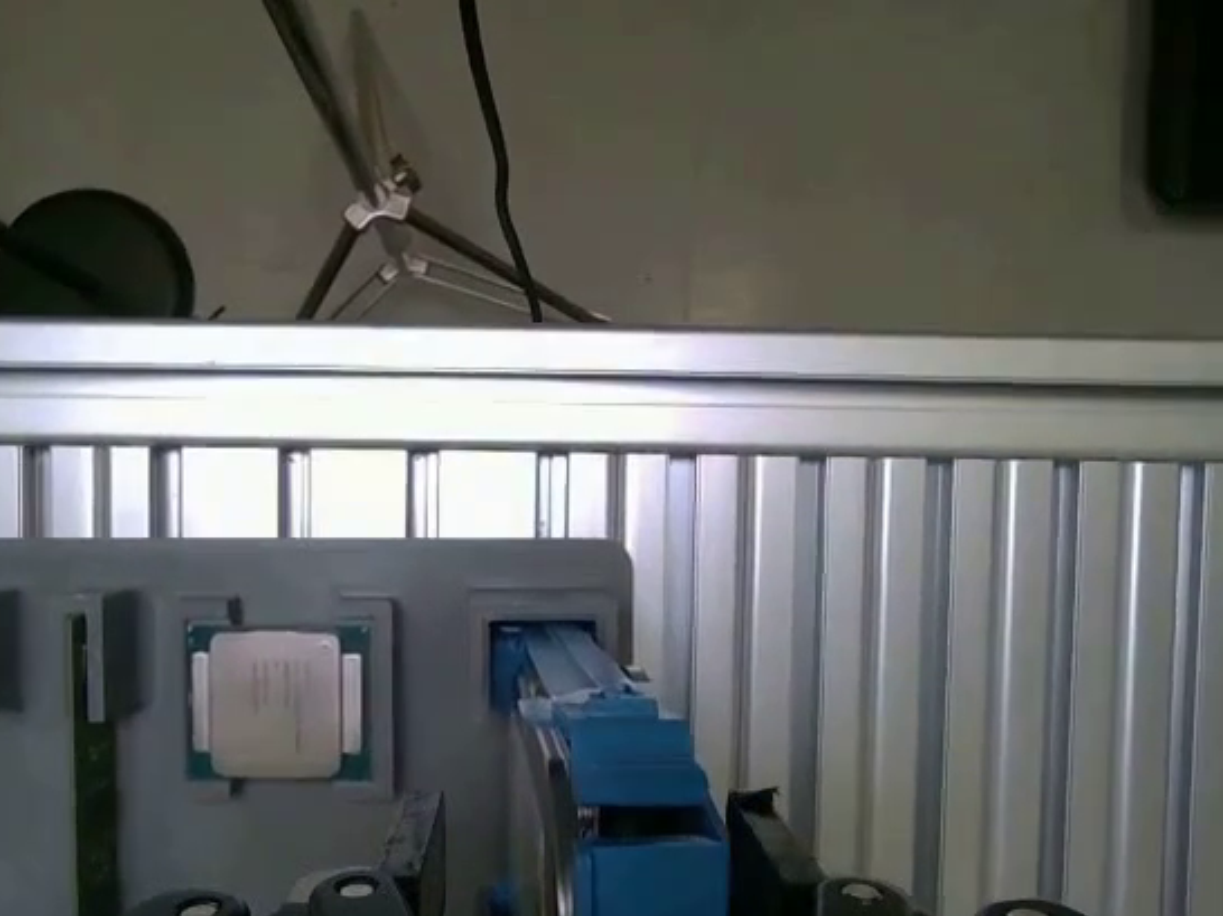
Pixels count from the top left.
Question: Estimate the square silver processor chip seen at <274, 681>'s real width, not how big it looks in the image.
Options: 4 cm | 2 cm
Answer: 4 cm

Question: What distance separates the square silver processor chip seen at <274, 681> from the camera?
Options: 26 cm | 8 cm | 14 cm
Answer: 26 cm

